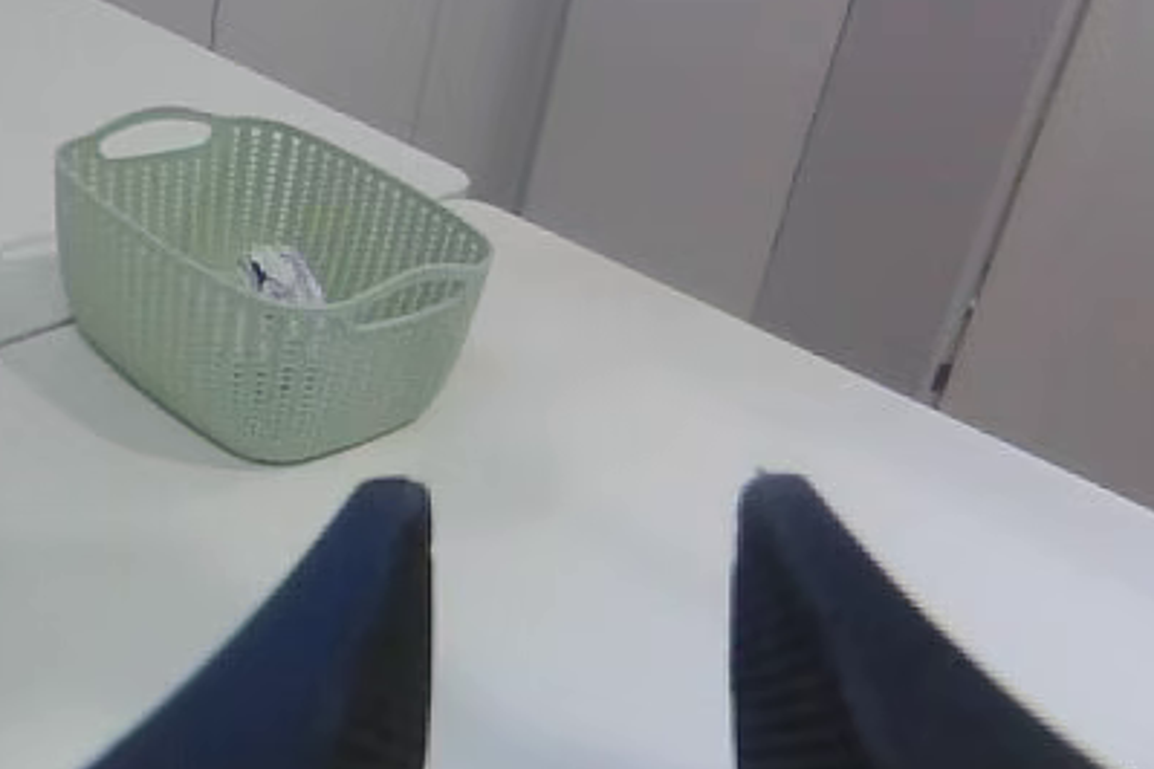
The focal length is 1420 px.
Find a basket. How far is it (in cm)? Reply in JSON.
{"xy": [290, 383], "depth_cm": 63.3}
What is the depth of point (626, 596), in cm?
62.3
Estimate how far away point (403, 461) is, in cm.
68.1
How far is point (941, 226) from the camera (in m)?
1.820
